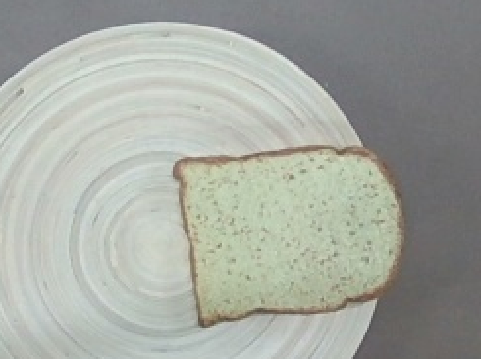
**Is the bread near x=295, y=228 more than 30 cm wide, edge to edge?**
No.

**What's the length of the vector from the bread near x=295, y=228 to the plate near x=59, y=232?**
Roughly 16.3 cm.

